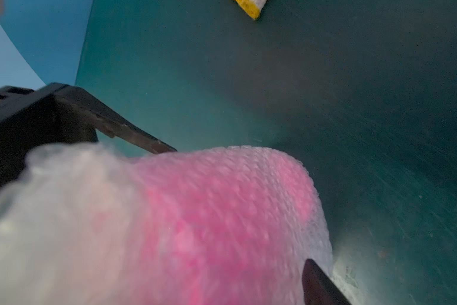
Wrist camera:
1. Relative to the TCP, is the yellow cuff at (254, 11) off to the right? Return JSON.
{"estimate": true}
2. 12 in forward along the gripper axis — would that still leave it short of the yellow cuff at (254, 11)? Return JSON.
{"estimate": false}
